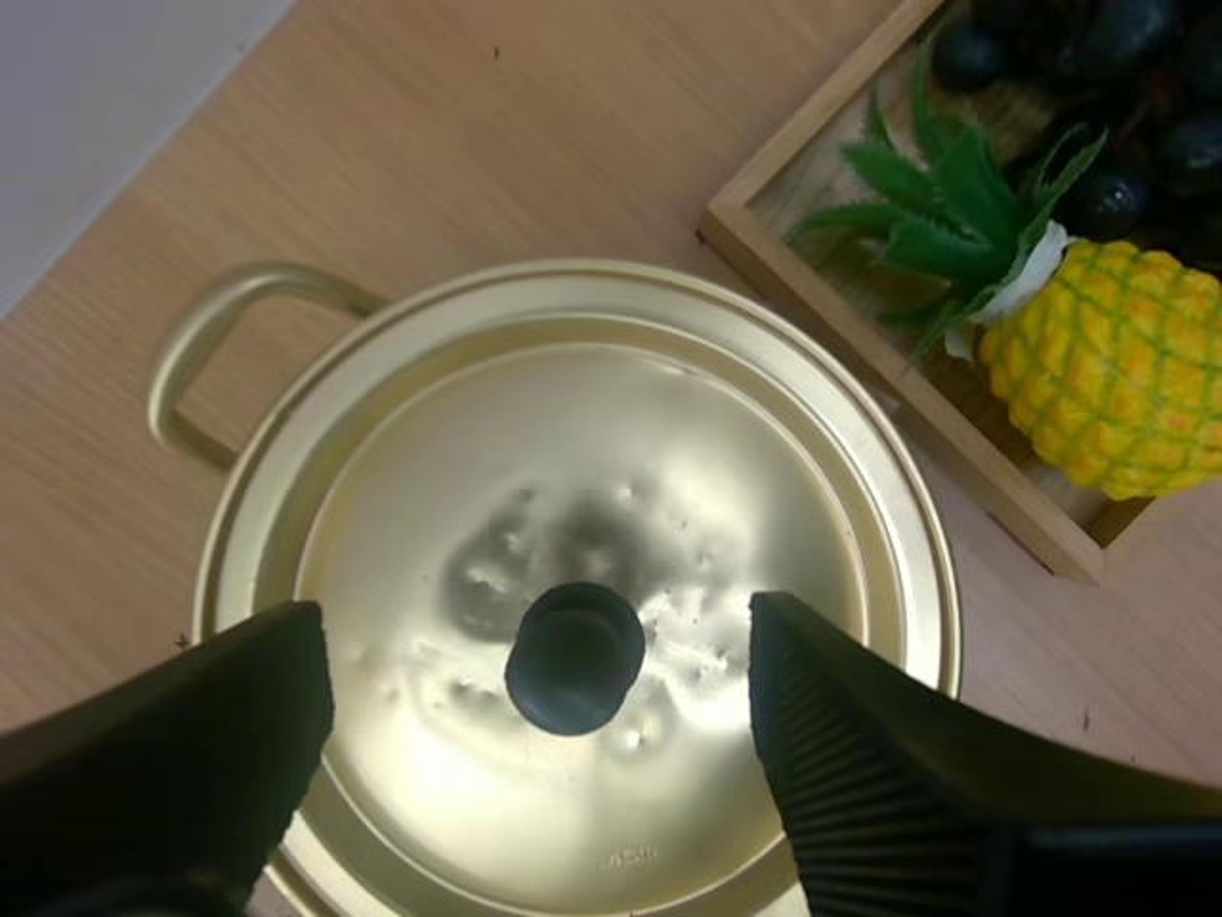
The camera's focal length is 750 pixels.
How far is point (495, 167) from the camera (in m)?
0.238
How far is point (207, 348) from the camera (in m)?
0.151
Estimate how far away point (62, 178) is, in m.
0.227
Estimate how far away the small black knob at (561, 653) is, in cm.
14.6
